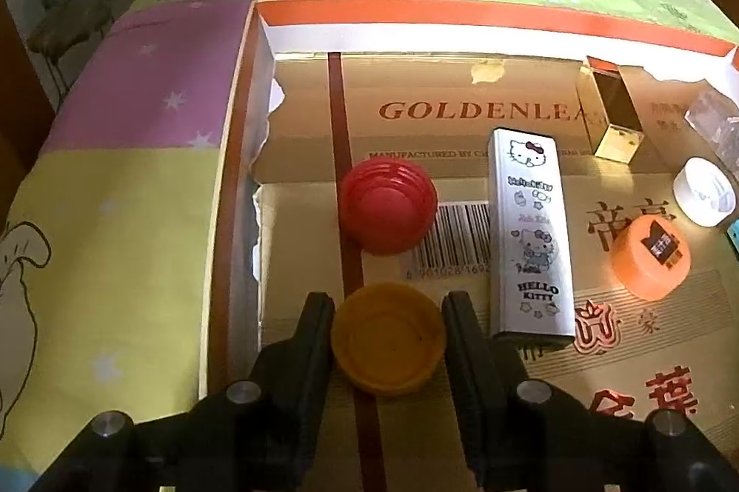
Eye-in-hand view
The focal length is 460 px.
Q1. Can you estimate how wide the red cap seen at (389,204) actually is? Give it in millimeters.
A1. 31mm

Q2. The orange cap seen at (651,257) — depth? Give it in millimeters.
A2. 137mm

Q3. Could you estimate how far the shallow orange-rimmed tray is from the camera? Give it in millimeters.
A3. 207mm

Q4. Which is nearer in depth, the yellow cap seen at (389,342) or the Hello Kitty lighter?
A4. the yellow cap

